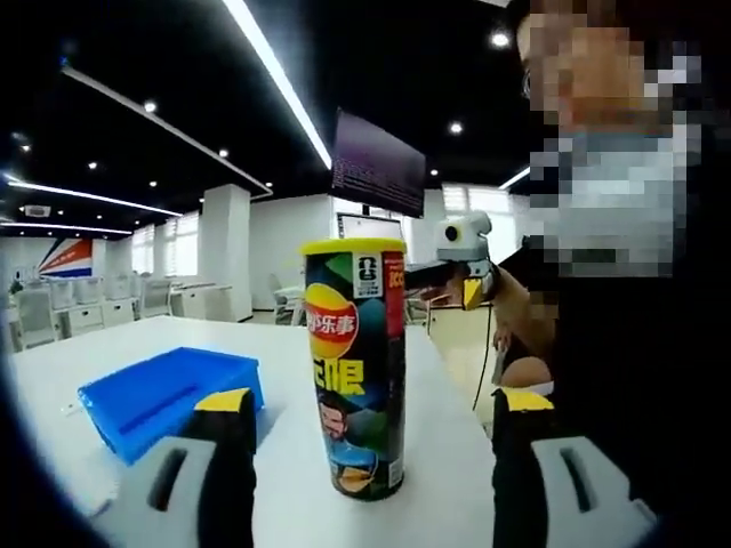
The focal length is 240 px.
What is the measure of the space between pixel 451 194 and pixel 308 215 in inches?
114.30

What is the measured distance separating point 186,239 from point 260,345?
557.9 cm

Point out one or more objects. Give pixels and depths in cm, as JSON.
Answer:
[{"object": "chip container", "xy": [354, 365], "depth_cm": 13.0}]

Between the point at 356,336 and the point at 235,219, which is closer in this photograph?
the point at 356,336

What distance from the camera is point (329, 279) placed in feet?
0.421

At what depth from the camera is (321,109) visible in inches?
91.72

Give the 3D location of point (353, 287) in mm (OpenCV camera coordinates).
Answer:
(-11, 5, 127)

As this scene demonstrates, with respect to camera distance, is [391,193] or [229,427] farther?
[391,193]

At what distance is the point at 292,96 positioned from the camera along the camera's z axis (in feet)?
5.644

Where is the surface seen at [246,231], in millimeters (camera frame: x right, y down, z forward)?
(-2553, -950, 4283)

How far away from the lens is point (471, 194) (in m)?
4.285

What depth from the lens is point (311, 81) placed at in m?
1.831

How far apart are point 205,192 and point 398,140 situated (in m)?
4.724

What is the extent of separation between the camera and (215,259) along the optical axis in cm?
378.0

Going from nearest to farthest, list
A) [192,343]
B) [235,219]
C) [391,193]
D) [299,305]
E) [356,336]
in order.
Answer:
[356,336] → [192,343] → [391,193] → [299,305] → [235,219]

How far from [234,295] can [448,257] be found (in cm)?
439.5

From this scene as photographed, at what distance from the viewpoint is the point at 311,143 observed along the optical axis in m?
3.176

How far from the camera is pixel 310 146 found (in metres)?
3.265
